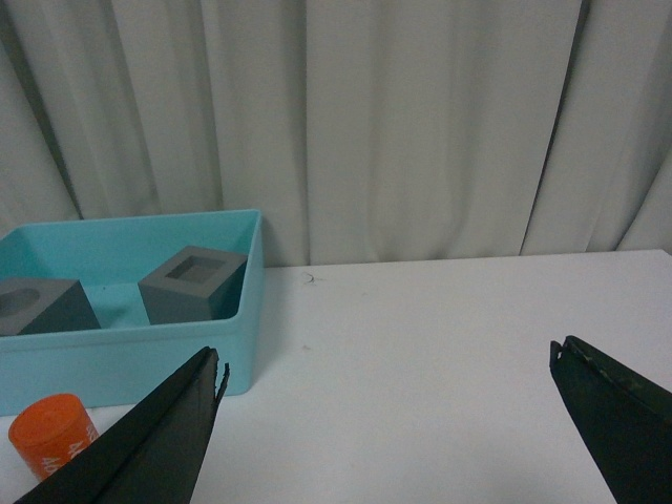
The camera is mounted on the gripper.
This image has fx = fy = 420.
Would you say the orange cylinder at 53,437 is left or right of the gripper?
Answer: My answer: left.
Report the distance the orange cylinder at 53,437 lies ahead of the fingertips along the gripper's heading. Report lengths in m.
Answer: The orange cylinder at 53,437 is 0.110 m ahead.
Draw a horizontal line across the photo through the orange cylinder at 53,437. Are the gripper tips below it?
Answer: No.
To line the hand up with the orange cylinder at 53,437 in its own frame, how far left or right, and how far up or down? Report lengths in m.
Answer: The gripper should go 0.206 m left and 0.183 m down.
